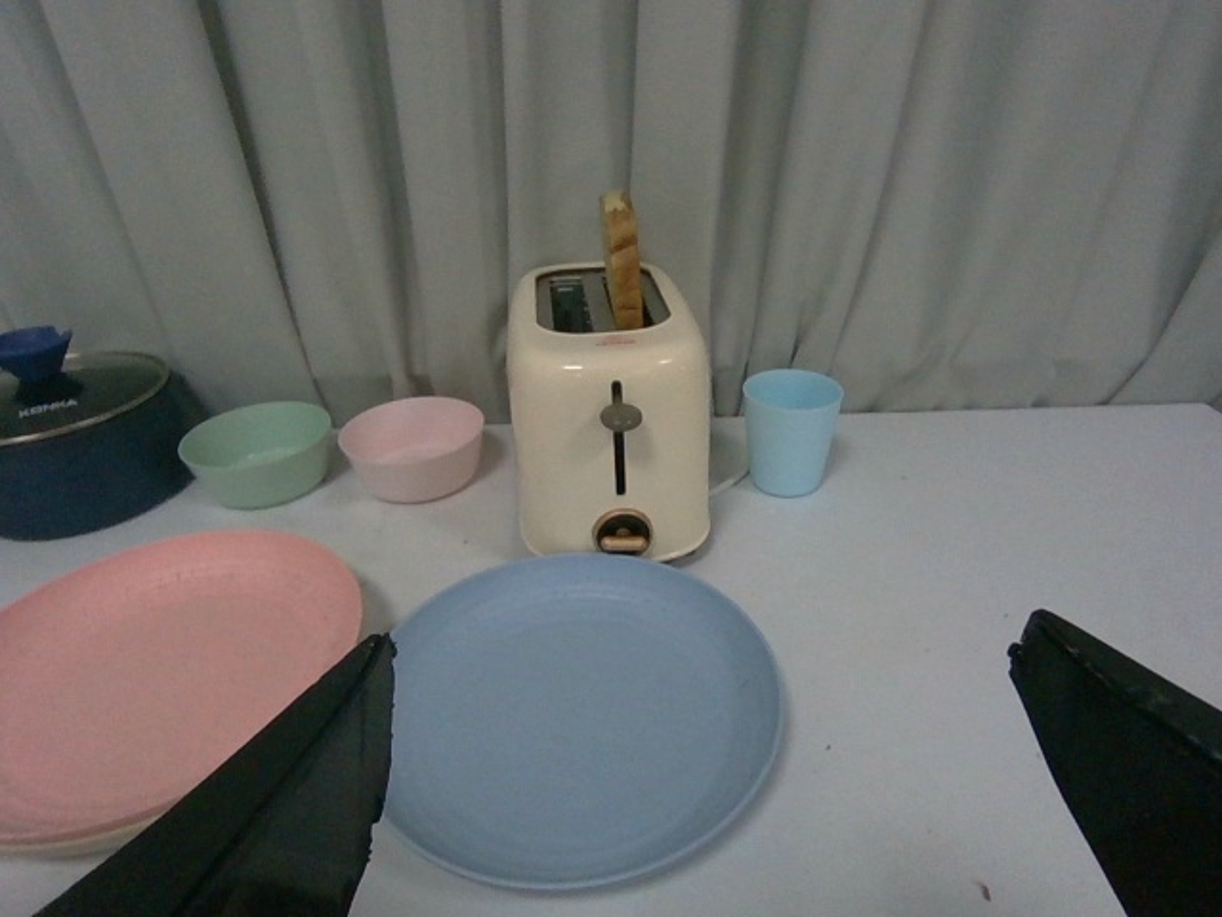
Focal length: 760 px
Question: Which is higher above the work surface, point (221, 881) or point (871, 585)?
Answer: point (221, 881)

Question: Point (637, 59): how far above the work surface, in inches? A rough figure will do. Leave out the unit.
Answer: 12

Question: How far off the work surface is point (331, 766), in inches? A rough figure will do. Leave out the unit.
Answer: 11

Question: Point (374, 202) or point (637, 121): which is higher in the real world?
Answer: point (637, 121)

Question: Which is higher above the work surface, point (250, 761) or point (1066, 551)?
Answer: point (250, 761)

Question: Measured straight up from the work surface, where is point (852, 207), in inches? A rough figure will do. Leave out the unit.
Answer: 8

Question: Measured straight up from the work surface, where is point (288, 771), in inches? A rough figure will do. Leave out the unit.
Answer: 11

